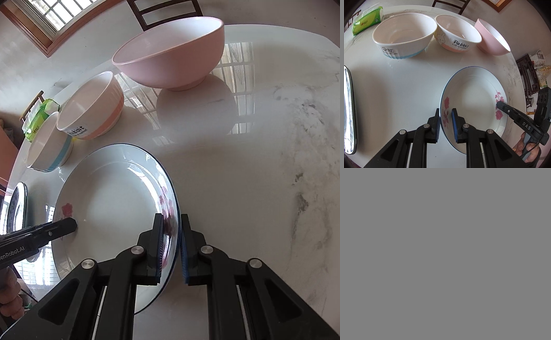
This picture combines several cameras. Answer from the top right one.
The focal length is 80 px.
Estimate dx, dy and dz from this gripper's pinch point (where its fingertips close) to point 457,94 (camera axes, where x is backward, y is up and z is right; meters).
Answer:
(-0.009, 0.026, 0.020)

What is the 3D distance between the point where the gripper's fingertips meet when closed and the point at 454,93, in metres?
0.032

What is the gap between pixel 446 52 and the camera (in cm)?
17.4

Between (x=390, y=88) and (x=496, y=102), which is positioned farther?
(x=496, y=102)

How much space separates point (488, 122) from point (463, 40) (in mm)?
181

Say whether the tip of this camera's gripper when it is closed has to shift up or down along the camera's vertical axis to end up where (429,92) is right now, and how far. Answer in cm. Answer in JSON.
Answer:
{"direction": "up", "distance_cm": 2.9}

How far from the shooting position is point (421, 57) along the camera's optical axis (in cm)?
14.8

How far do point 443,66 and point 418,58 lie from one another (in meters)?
0.054

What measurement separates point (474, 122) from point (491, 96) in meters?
0.079

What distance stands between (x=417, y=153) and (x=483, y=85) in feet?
0.570

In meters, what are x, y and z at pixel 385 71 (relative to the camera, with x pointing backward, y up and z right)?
(-0.114, 0.033, -0.113)

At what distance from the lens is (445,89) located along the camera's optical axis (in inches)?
4.51

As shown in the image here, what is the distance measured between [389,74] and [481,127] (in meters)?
0.214

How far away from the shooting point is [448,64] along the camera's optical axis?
166mm

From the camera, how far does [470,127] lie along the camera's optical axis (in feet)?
0.239

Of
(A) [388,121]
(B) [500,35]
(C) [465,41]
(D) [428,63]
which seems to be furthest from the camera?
(B) [500,35]

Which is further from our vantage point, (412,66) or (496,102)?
(496,102)

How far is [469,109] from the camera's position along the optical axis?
0.482 feet

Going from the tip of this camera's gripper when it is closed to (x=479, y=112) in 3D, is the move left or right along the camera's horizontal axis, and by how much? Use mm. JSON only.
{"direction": "right", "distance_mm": 72}

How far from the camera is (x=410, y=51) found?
0.323 ft

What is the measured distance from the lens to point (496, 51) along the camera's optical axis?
0.592 ft

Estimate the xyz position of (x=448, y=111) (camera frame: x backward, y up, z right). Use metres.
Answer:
(-0.121, -0.035, 0.004)

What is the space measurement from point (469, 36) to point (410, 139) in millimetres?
246

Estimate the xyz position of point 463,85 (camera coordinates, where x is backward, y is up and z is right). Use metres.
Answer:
(-0.148, 0.007, 0.032)

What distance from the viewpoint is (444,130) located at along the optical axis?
94 mm

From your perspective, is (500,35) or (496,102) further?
(500,35)

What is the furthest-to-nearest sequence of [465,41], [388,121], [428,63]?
[428,63]
[465,41]
[388,121]
